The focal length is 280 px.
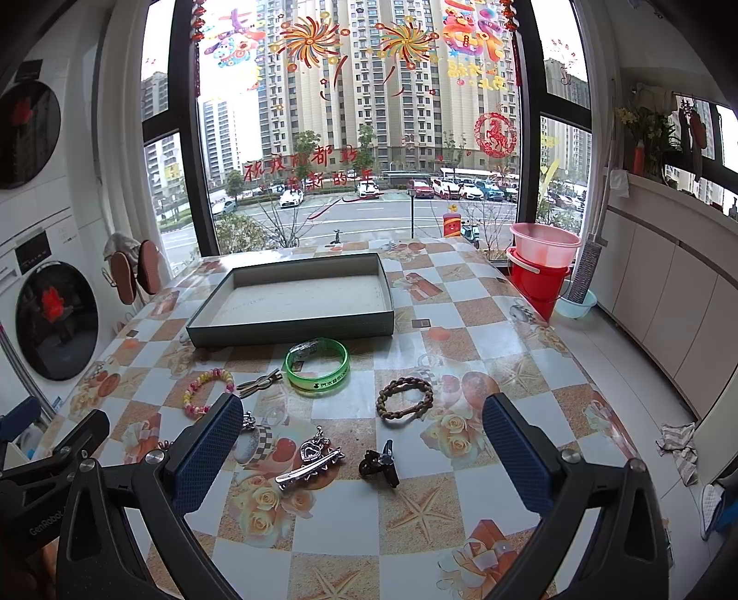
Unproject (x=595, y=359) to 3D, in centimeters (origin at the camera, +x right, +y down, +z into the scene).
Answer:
(113.3, 21.2, 101.2)

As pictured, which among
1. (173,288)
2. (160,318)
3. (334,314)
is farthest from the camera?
(173,288)

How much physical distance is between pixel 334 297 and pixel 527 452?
0.401m

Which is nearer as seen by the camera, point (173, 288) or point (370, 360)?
point (370, 360)

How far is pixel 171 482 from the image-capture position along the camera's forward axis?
0.186 ft

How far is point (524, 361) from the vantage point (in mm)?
289

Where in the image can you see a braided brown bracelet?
[405, 398]

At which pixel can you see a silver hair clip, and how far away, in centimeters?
(310, 464), 20.9 centimeters

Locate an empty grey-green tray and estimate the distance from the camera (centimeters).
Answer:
[295,328], 34.8 centimeters

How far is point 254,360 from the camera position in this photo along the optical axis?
33.8 centimetres

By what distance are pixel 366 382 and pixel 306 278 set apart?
284 millimetres

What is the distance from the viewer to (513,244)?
53.55 inches

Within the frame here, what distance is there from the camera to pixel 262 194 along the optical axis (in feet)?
4.157

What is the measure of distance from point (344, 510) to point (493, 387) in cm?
18.9

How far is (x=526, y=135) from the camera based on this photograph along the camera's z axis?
1.062m

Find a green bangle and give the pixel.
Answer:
(316, 366)

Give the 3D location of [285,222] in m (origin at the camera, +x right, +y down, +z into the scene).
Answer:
(-0.385, -0.474, 1.359)

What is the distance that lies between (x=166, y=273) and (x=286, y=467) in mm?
1426

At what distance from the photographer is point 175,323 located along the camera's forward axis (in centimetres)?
42.7

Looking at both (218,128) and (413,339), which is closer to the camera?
(413,339)

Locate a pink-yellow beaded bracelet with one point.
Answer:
(206, 390)

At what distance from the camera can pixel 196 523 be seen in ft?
0.512
